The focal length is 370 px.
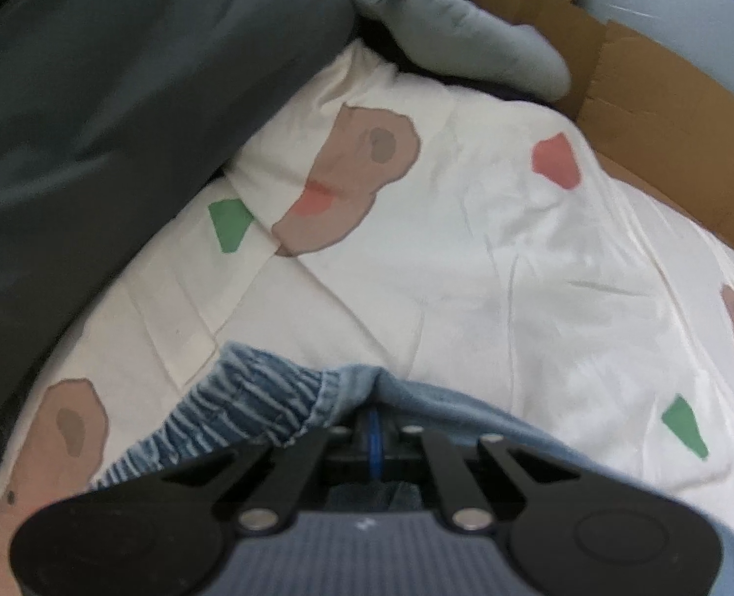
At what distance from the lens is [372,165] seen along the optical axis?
256 mm

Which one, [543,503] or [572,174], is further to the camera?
[572,174]

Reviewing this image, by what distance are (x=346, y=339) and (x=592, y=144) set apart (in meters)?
0.499

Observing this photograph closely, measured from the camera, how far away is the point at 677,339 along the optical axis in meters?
0.215

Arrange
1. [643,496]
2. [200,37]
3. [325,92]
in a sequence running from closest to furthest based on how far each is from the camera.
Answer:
[643,496]
[200,37]
[325,92]

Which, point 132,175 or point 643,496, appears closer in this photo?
point 643,496

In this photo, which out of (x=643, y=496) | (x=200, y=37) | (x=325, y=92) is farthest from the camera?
(x=325, y=92)

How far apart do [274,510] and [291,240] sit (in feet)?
0.598

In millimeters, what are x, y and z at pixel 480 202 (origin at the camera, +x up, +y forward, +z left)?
(67, 238, -78)

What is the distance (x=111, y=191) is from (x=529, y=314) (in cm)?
28.0

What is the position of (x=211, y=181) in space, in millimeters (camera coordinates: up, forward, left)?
(94, 261, 121)

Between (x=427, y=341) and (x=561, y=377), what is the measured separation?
8.7 centimetres

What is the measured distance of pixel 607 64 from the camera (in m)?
0.343

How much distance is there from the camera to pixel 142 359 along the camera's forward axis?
0.174 meters

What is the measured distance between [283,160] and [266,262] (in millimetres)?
93

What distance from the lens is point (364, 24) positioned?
289 millimetres

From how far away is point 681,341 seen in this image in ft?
0.703

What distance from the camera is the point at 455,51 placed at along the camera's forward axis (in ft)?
0.914

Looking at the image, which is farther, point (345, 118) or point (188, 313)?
point (345, 118)

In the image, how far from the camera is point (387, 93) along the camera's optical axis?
27.9 cm

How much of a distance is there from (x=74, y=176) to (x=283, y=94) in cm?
16.8

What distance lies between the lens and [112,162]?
0.187m

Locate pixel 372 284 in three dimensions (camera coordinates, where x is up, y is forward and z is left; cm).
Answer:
(0.7, 20.2, -0.3)
